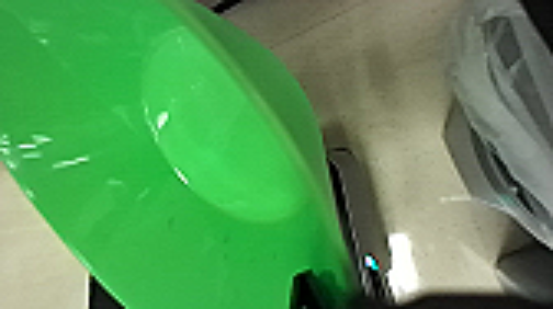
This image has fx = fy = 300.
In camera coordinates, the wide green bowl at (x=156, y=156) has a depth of 20.9 centimetres.
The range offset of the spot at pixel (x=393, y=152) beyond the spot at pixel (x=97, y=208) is 56.5 centimetres.
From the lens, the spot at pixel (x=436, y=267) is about 71.0 centimetres away.
